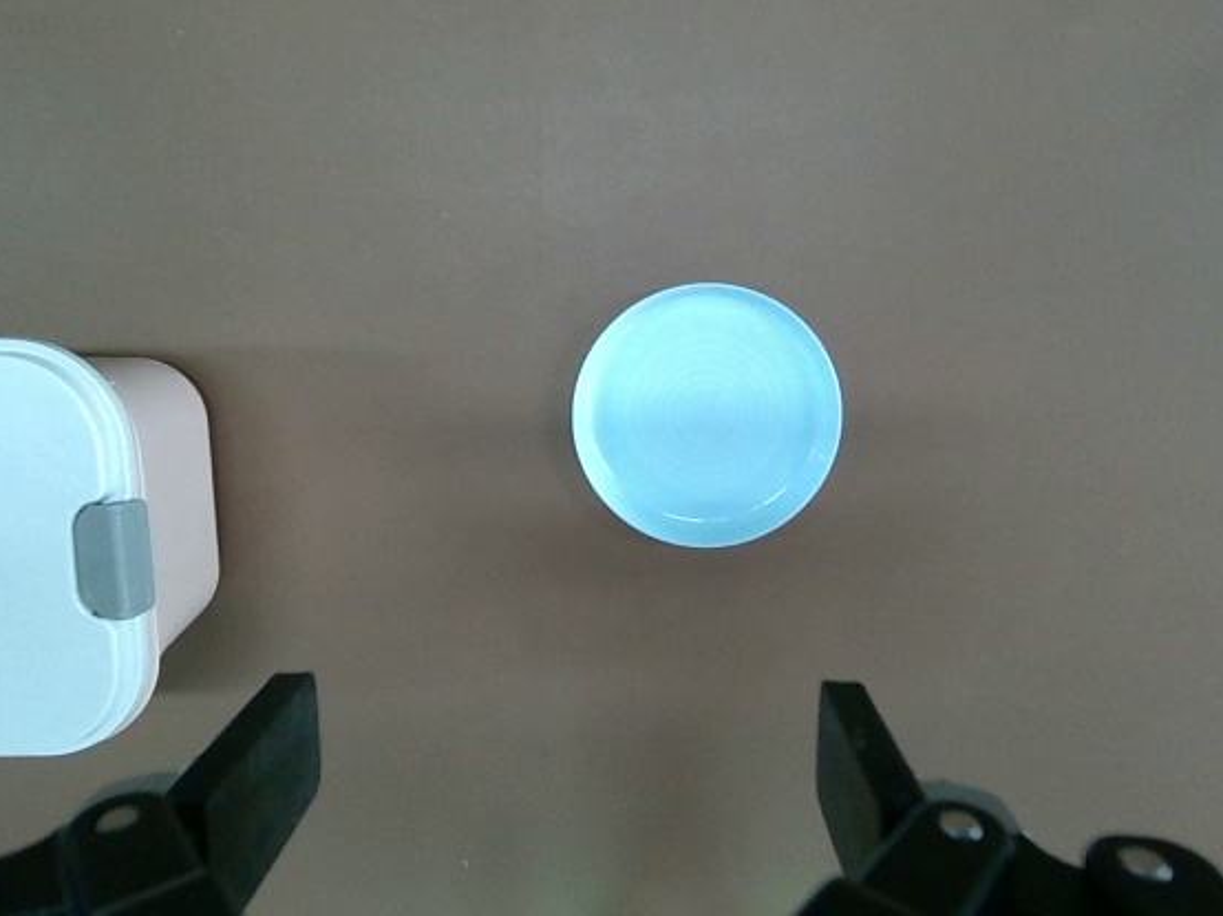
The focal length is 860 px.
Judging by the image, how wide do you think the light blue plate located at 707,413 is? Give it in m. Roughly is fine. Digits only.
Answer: 0.19
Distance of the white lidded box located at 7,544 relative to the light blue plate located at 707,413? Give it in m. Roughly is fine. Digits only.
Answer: 0.42
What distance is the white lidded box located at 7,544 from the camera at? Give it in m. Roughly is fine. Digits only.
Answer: 0.46
